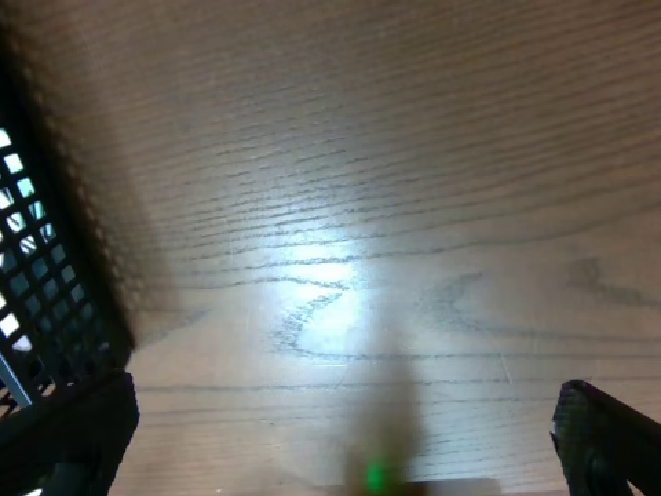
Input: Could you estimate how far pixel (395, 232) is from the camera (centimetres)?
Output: 23.1 cm
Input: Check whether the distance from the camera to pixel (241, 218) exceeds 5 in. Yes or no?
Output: yes
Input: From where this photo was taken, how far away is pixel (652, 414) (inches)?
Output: 10.3 in
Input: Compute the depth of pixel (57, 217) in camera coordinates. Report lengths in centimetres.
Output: 23.9 cm
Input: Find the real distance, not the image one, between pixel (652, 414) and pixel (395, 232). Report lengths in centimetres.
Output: 19.6 cm
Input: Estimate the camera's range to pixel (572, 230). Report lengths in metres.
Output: 0.218 m
